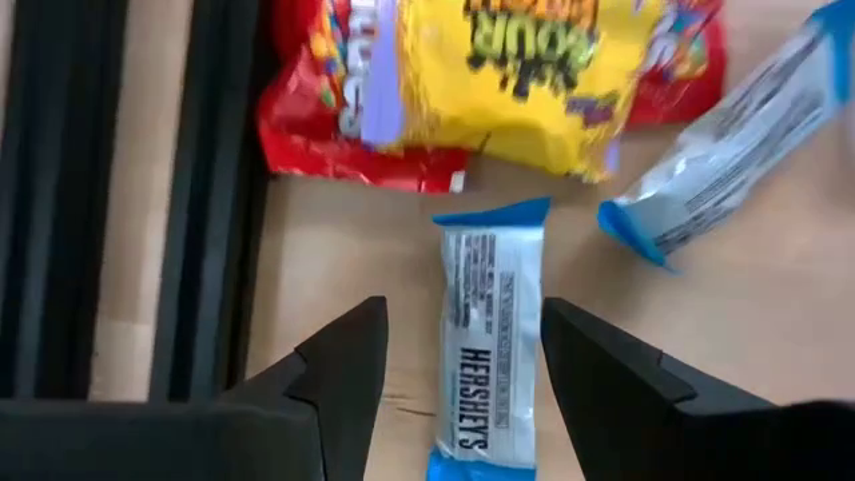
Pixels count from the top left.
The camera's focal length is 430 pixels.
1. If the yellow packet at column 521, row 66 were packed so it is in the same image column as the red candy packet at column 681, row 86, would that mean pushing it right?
yes
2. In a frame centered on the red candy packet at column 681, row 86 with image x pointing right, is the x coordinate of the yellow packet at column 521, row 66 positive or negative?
negative
